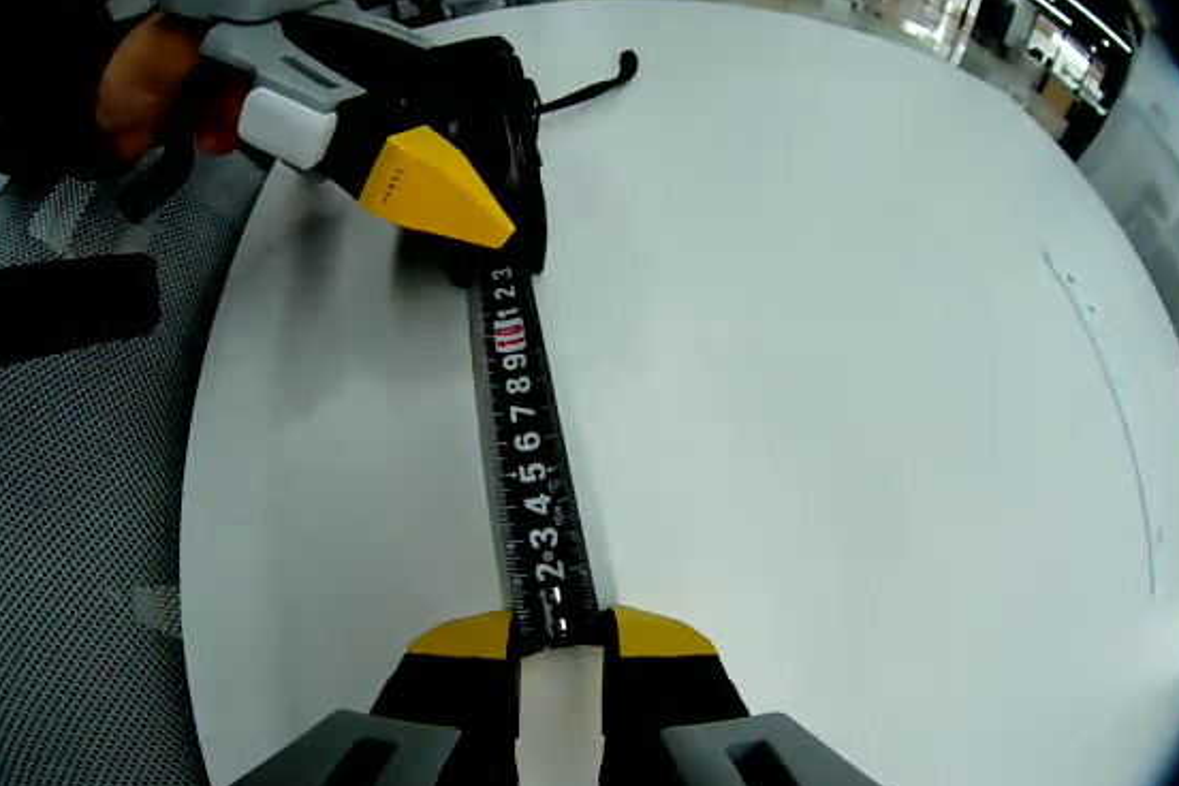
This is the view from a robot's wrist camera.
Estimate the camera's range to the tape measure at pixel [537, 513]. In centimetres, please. ~11.7 centimetres.
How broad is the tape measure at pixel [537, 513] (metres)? ~0.023 metres.
